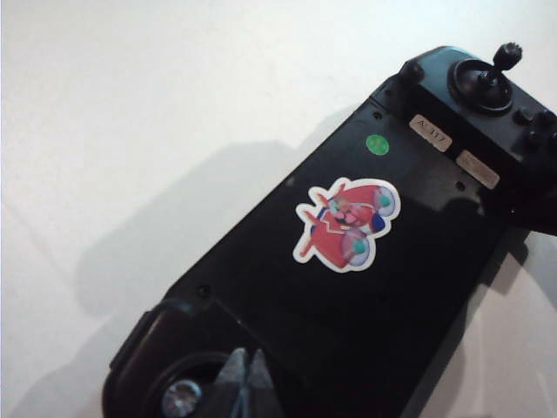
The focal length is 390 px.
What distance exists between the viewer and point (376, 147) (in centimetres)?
16.5

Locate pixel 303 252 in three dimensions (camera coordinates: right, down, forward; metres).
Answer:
(0.006, 0.015, 0.136)

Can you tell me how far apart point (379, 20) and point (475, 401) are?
20.7cm

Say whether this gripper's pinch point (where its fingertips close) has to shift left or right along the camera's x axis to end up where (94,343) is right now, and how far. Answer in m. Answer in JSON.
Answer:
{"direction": "left", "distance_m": 0.056}

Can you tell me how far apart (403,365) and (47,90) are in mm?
171

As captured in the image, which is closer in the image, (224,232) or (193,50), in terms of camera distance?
(224,232)

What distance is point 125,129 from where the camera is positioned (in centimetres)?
16.6

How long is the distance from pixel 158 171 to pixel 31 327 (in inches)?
2.81

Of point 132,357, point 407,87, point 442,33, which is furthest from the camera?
point 442,33

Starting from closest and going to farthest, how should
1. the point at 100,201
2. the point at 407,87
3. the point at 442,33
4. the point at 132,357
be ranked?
the point at 132,357
the point at 100,201
the point at 407,87
the point at 442,33

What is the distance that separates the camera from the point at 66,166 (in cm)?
15.4

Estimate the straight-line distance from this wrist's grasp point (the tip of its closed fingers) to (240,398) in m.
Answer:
0.01

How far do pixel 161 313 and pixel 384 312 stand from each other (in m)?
0.07

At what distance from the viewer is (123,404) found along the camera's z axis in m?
0.10

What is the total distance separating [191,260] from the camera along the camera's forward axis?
6.09 inches

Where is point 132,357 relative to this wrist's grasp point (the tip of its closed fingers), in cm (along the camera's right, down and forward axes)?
(-3.2, 0.1, 1.1)

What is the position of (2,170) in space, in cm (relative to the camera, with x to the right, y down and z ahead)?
(-10.5, -1.5, 14.7)

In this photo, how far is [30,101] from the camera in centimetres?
15.9

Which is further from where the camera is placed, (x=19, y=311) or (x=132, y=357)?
(x=19, y=311)

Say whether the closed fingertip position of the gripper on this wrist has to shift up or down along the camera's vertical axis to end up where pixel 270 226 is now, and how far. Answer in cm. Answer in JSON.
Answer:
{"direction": "up", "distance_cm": 3.2}

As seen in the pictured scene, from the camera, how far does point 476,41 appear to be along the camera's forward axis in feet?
0.84

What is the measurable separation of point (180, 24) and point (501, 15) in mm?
219

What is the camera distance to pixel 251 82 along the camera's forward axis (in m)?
0.19

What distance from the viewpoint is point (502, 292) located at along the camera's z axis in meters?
0.19

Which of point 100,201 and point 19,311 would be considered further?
point 100,201

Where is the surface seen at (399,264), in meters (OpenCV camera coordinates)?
(0.041, 0.020, 0.143)

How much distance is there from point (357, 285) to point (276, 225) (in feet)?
0.11
